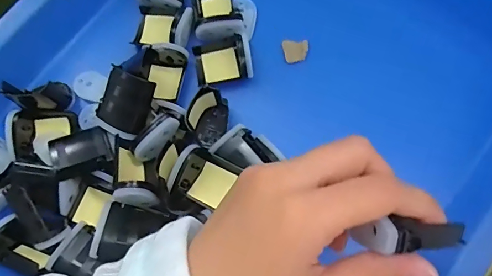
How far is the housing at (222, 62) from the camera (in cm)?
30.2
